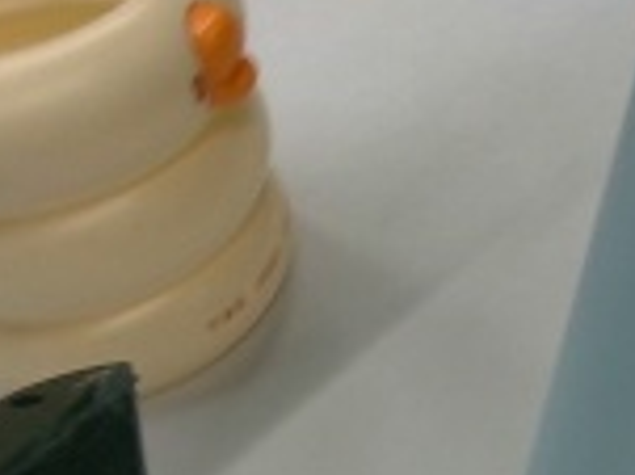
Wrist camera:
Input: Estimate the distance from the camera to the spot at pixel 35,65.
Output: 0.193 meters.
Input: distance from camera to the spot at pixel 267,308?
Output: 0.274 meters.
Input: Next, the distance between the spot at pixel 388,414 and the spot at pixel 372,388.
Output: 0.010 meters.
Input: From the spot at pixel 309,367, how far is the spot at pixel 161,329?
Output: 0.042 meters.
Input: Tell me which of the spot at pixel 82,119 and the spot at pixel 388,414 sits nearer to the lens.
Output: The spot at pixel 82,119.
